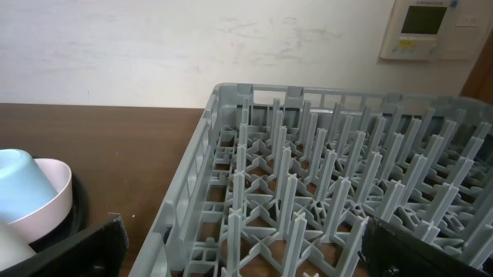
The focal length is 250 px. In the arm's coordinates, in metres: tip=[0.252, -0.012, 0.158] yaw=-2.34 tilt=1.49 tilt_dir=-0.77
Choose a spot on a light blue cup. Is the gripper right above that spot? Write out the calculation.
Light blue cup: pixel (28, 191)
Going straight down, the gripper lands: below the picture
Gap right in the picture ~ -0.225 m
Gap up in the picture ~ 0.133 m
Picture right, in the arm's axes = (cos(yaw), sin(yaw)) = (cos(-2.34), sin(-2.34)) = (-0.696, -0.718)
Picture up, in the arm's axes = (-sin(yaw), cos(yaw)) = (0.718, -0.696)
Move = gap right * picture right + gap up * picture up = -0.225 * (-0.696, -0.718) + 0.133 * (0.718, -0.696) = (0.252, 0.069) m
Target = tip + move = (0.252, -0.012) + (0.252, 0.069) = (0.504, 0.057) m
Length of the move = sqrt(0.252**2 + 0.069**2) = 0.261 m
Lined up (within 0.02 m)? 0.261 >= 0.02, so no
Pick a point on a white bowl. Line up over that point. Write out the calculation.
White bowl: pixel (38, 223)
Going straight down, the gripper lands: below the picture
Gap right in the picture ~ -0.216 m
Gap up in the picture ~ 0.119 m
Picture right, in the arm's axes = (cos(yaw), sin(yaw)) = (cos(-2.34), sin(-2.34)) = (-0.696, -0.718)
Picture up, in the arm's axes = (-sin(yaw), cos(yaw)) = (0.718, -0.696)
Move = gap right * picture right + gap up * picture up = -0.216 * (-0.696, -0.718) + 0.119 * (0.718, -0.696) = (0.236, 0.072) m
Target = tip + move = (0.252, -0.012) + (0.236, 0.072) = (0.488, 0.060) m
Length of the move = sqrt(0.236**2 + 0.072**2) = 0.247 m
Already lined up (within 0.02 m)? 0.247 >= 0.02, so no
